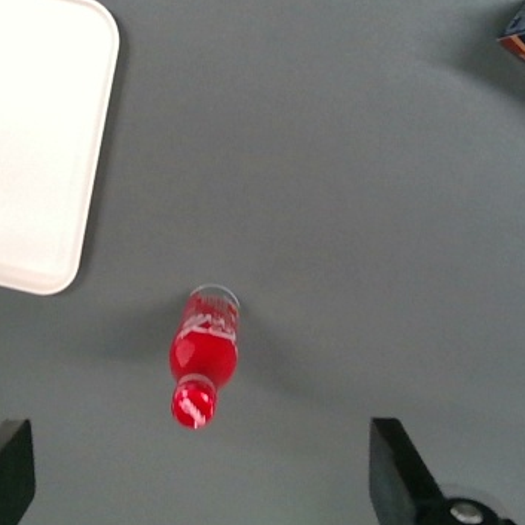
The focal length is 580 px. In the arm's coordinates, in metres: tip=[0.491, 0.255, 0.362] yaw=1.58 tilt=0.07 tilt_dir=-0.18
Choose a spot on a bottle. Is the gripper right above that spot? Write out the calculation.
Bottle: pixel (203, 354)
Where the gripper would land: (227, 211)
Offset right in the image: about -0.017 m
Offset up in the image: about -0.083 m
Image right, in the arm's axes = (cos(yaw), sin(yaw)) = (cos(1.58), sin(1.58)) = (-0.009, 1.000)
Image up, in the arm's axes = (-sin(yaw), cos(yaw)) = (-1.000, -0.009)
Move = offset right * image right + offset up * image up = -0.017 * (-0.009, 1.000) + (-0.083) * (-1.000, -0.009) = (0.083, -0.016) m
New position = tip + move = (0.491, 0.255) + (0.083, -0.016) = (0.574, 0.239) m
Length of the move = sqrt(0.083^2 + (-0.016)^2) = 0.085 m
Lined up (within 0.02 m)? 0.085 >= 0.02, so no
